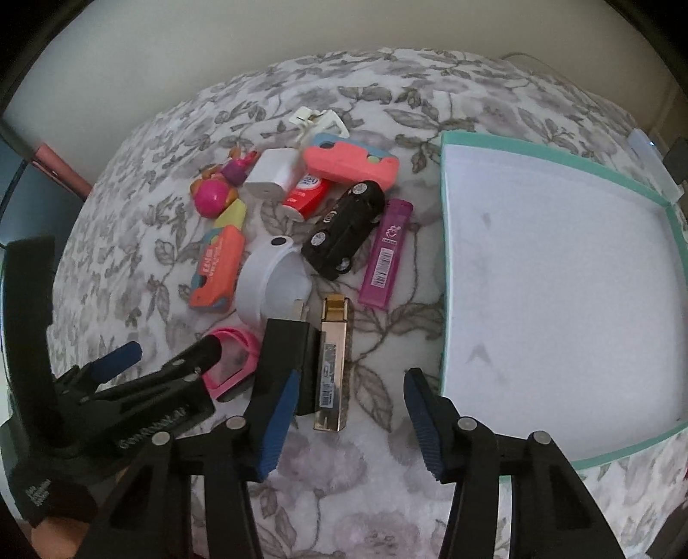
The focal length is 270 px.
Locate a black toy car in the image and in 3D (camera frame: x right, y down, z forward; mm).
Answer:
[345,227], at (-2, -48, 164)

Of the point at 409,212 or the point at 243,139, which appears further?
the point at 243,139

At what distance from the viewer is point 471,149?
170 millimetres

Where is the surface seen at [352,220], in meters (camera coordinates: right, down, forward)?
(0.002, -0.053, 0.166)

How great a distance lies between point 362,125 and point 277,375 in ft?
0.787

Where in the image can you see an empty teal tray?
(559, 301)

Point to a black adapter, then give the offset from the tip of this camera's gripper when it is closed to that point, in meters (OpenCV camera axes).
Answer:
(288,357), offset (-0.033, -0.008, 0.005)

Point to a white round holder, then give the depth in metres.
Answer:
[267,279], 0.144 metres

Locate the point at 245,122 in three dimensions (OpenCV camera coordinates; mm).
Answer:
(-139, -242, 275)

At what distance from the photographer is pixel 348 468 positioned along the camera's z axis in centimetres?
14.6

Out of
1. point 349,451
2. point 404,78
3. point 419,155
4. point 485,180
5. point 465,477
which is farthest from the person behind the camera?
point 404,78

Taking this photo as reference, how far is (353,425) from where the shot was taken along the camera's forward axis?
0.504 feet

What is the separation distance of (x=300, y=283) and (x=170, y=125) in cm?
52.0

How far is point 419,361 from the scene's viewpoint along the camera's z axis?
15.6 centimetres

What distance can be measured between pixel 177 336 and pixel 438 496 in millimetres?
241

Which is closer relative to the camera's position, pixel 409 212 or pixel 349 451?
pixel 349 451

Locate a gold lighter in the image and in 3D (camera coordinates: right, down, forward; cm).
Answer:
(331, 364), at (-1.0, 3.5, 14.7)

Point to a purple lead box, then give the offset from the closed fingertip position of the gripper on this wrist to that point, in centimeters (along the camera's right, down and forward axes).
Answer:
[387,254], offset (2.4, -6.8, 3.8)

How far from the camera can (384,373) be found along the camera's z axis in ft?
0.521

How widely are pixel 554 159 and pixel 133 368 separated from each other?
1.472 feet

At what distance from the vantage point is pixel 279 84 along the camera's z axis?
29.3 cm

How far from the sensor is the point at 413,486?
0.134 m

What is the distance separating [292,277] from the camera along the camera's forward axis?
176mm
